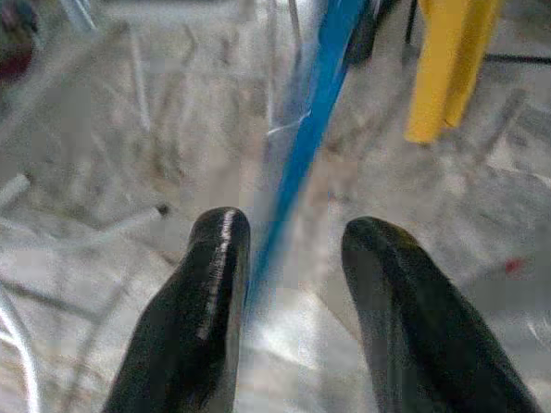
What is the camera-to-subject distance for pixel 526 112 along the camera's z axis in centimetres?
100.4

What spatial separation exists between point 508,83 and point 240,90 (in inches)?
30.74

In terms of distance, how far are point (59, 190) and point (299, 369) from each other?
823 millimetres

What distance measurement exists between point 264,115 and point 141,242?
504 mm

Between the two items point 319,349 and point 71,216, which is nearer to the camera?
point 319,349

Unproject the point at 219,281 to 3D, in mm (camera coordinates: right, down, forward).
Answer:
(-10, 13, 65)

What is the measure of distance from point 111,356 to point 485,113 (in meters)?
1.112

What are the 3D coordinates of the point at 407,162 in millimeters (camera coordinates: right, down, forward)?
(342, -114, 974)

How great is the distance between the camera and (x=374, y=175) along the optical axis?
3.169 ft

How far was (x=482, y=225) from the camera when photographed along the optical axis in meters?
0.867

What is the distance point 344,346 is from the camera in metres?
0.761

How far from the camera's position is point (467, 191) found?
0.913m

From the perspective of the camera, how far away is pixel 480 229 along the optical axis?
2.830 ft

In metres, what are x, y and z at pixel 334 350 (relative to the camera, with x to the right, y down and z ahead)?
(0.119, 0.290, 0.760)

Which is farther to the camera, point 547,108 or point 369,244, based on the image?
point 547,108

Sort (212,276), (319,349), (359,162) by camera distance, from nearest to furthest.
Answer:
(212,276) < (319,349) < (359,162)

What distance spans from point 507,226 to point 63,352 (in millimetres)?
1038

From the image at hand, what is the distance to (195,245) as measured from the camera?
7.7 cm

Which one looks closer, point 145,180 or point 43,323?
point 43,323

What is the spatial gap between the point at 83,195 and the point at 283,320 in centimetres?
66.0

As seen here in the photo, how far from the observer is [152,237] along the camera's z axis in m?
0.941

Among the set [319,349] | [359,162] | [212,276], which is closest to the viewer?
[212,276]

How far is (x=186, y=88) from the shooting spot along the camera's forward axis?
1.221 metres
